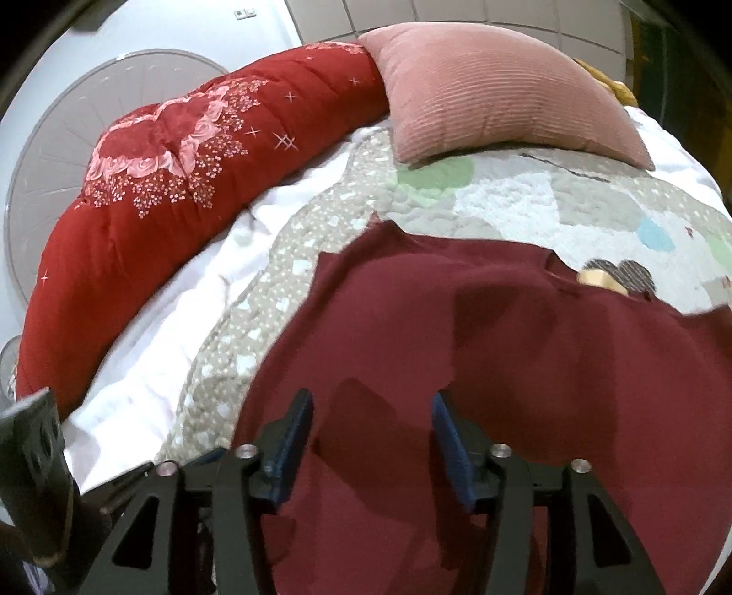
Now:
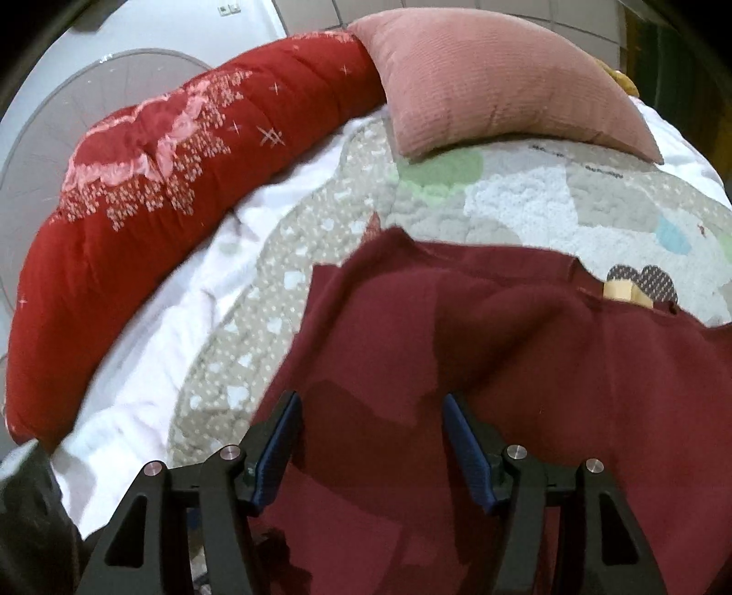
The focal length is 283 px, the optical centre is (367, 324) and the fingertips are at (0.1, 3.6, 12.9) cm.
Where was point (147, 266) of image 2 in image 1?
[167, 252]
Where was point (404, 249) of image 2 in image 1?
[395, 240]
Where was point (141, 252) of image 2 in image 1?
[163, 239]
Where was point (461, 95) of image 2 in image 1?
[455, 108]
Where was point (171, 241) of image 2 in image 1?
[191, 231]
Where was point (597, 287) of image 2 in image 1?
[571, 275]
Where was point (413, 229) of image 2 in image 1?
[407, 226]
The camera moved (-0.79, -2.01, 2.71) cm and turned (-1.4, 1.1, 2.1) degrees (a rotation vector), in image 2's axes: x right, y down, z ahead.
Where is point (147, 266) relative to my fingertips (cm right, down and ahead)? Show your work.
Same point in image 1: (167, 252)
Lens distortion: too large to triangulate
Depth by eye ≈ 22.6 cm
Right of the camera ≈ -23.1 cm
Down from the camera ≈ -6.2 cm
Offset = (right, down, depth) − fingertips = (-23.1, -6.2, 22.6) − (0.1, 3.6, 12.9) = (-23.2, -9.8, 9.7) cm
Between the fingers? no
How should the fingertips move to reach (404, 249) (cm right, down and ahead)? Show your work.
Same point in image 1: (395, 240)
Lens distortion: small
With the camera's turn undone = (395, 240) rotated by (1.4, -1.1, -2.1) degrees = (386, 232)
Parallax in x = 386 − 404 = -18 px
Pixels from centre = 386 − 367 = 19 px
Depth = (focal length × move right − pixels from centre × move ahead) / parallax = (283 × (-0.79) − 19 × 2.71) / (-18) = (-223.57 − 51.49) / (-18) = -275.06 / (-18) = 15.3 cm
Right of the camera ≈ 2.1 cm
Down from the camera ≈ -4.2 cm
Offset = (right, down, depth) − fingertips = (2.1, -4.2, 15.3) − (0.1, 3.6, 12.9) = (2.0, -7.8, 2.4) cm
Between the fingers? no
